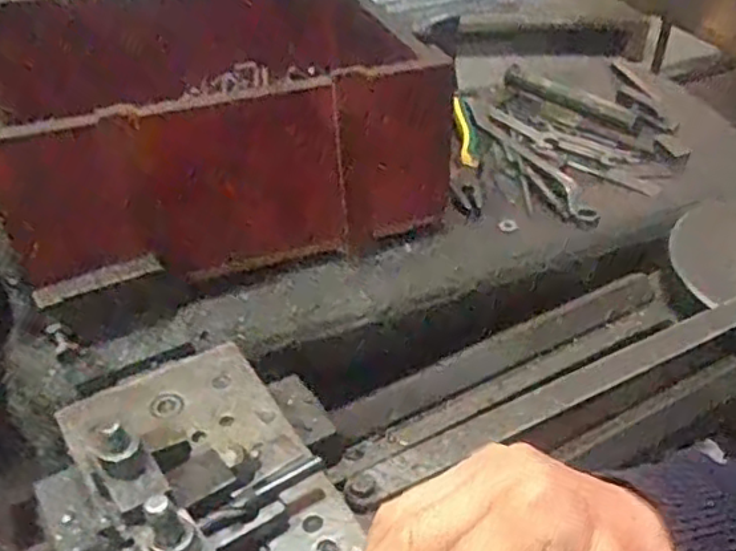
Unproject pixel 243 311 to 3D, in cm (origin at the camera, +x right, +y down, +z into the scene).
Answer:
(-10.1, 3.3, 66.1)

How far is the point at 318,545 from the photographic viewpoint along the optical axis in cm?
39.2

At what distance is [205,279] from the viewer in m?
0.67

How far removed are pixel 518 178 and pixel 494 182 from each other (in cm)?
2.7

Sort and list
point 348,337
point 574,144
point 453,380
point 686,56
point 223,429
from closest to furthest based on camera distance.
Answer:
point 223,429, point 453,380, point 348,337, point 574,144, point 686,56

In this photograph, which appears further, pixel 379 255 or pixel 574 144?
pixel 574 144

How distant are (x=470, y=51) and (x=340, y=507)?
2.435ft

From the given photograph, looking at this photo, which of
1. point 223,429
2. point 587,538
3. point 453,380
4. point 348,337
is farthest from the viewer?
point 348,337

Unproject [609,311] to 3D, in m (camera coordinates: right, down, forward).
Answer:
(0.205, 0.031, 0.636)

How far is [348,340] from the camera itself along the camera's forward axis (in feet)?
2.20

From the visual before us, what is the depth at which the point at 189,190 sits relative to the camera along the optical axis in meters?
0.65

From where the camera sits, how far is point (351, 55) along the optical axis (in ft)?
2.85

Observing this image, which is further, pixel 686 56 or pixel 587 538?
pixel 686 56

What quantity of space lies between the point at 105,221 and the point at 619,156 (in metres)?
0.52

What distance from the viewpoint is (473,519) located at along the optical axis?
0.24 meters

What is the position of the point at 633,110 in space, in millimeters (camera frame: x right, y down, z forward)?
(311, -189, 909)

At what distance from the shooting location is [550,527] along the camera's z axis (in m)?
0.22

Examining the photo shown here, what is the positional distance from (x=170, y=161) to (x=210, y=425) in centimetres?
24.8

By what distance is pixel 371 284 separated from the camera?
68.8cm

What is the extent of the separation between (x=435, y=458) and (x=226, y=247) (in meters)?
0.28

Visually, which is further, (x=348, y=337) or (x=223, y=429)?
(x=348, y=337)

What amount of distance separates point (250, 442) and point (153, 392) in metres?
0.07

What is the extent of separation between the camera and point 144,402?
0.47m
